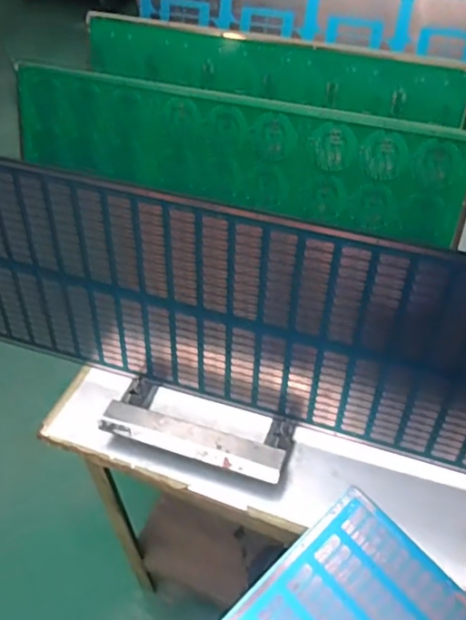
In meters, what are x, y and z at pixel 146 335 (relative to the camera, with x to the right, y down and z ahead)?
(-0.090, 0.027, 0.614)

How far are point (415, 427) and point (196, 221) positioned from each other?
29.2 cm

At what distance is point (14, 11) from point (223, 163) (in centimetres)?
241.9

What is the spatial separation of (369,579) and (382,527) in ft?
0.127

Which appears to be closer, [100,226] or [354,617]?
[354,617]

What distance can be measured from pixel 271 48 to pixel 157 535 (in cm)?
70.4

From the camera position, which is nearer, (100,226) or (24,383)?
(100,226)

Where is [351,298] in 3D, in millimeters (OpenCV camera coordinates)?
(102, -10, 498)

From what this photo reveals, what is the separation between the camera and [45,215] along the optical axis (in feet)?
1.840

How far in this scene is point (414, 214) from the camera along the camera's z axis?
0.541 meters

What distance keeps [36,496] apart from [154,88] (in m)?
0.798

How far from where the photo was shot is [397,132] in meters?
0.515

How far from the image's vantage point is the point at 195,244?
52.0 cm

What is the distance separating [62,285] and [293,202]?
0.256 meters

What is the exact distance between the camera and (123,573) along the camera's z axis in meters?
1.017

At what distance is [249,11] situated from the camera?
0.708 metres

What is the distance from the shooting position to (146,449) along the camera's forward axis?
62.5cm

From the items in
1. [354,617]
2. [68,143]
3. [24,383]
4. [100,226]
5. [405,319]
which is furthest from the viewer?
[24,383]

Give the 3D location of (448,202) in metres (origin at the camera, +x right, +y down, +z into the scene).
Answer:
(0.197, -0.098, 0.526)

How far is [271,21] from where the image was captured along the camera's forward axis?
2.319ft

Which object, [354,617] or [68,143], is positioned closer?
[354,617]

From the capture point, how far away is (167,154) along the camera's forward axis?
585mm

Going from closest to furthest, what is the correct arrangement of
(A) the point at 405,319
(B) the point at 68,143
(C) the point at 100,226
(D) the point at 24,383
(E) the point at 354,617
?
(E) the point at 354,617 < (A) the point at 405,319 < (C) the point at 100,226 < (B) the point at 68,143 < (D) the point at 24,383
